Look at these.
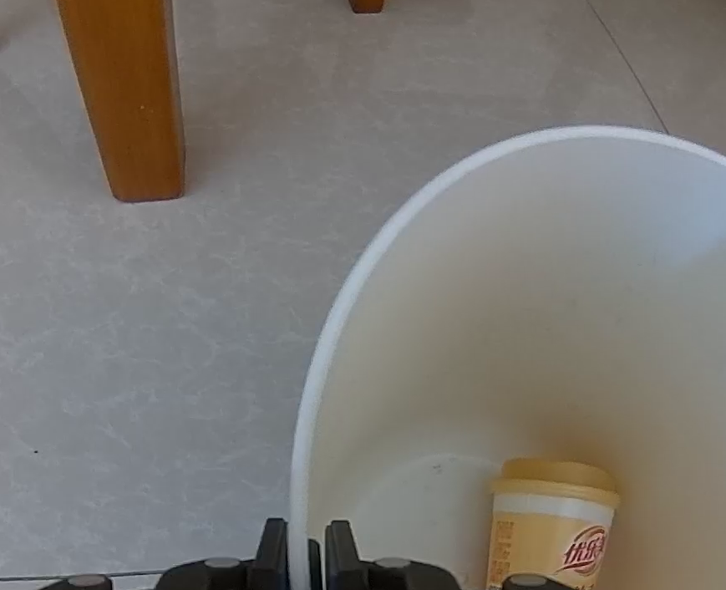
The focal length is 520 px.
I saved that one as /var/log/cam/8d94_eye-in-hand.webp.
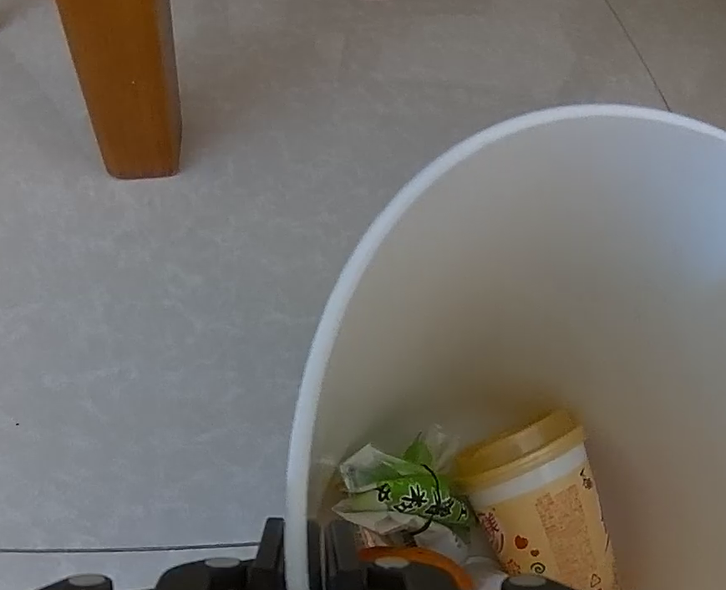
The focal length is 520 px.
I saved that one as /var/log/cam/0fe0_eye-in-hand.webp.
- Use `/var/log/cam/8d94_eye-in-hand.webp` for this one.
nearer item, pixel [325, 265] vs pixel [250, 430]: Pixel [250, 430].
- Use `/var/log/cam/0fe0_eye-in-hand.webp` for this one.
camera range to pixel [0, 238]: 34.6cm.
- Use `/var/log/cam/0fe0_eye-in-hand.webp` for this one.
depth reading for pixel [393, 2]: 54.5cm.
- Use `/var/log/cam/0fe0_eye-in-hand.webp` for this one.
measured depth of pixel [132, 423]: 30.5cm.
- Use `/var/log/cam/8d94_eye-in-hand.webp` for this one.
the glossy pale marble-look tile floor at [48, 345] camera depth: 31.3cm.
